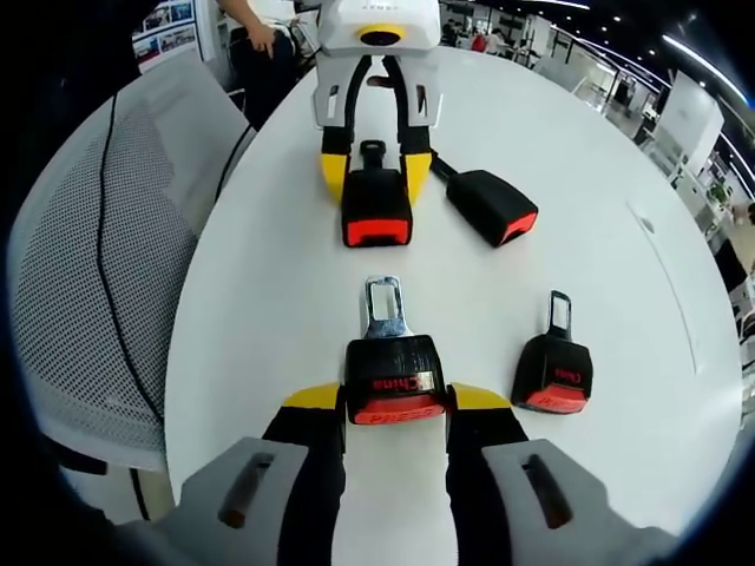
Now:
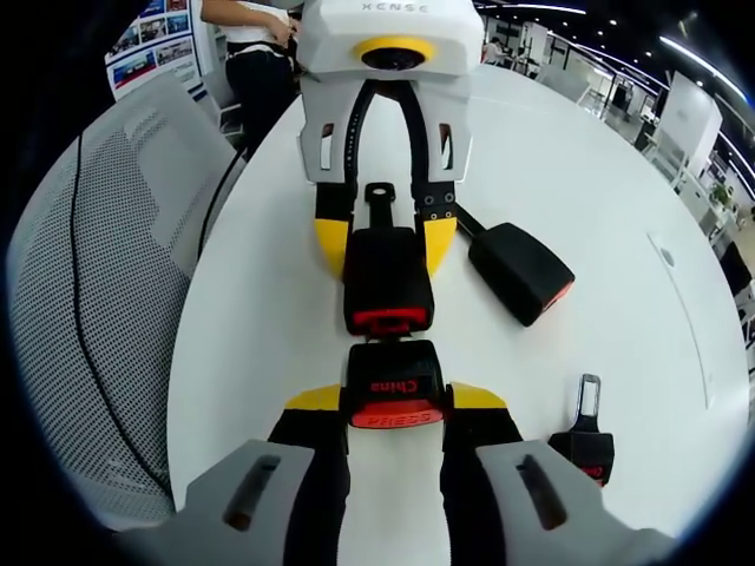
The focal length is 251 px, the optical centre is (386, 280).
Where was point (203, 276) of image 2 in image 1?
[219, 215]
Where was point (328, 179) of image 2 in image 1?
[333, 124]
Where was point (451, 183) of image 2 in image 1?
[426, 127]
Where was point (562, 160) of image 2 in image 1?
[544, 134]
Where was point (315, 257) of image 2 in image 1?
[318, 195]
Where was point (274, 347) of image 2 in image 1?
[280, 259]
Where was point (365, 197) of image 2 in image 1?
[360, 149]
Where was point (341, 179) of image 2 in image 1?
[342, 124]
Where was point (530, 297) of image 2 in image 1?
[495, 218]
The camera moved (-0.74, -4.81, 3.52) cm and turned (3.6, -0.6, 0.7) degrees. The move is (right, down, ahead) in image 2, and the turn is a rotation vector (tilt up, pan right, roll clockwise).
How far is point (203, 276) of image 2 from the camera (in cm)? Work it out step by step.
Same point in image 1: (219, 215)
Lens distortion: too large to triangulate
Depth by eye: about 18.1 cm
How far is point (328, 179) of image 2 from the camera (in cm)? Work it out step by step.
Same point in image 1: (333, 124)
Lens distortion: too large to triangulate
Depth by eye: about 13.4 cm
